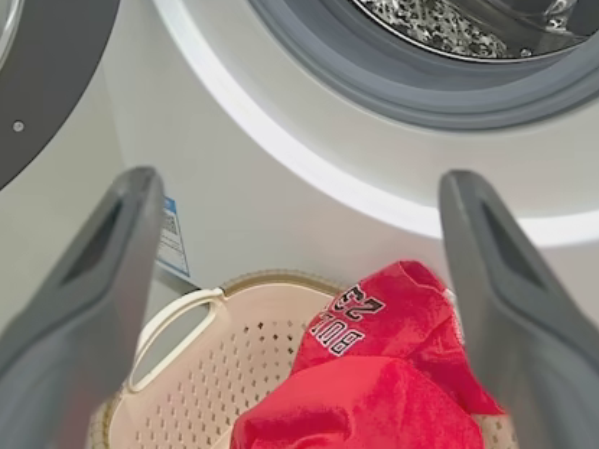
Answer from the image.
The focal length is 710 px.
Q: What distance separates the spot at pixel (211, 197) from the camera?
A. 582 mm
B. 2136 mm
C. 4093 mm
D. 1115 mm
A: A.
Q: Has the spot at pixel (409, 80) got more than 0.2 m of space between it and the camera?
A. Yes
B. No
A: A.
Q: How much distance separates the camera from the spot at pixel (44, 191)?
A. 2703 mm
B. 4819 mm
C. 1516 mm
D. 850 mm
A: D.
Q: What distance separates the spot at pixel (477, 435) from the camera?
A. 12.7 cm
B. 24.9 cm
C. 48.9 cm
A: C.
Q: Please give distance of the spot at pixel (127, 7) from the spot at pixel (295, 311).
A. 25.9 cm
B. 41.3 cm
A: A.
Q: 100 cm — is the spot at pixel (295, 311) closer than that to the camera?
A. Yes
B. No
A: A.
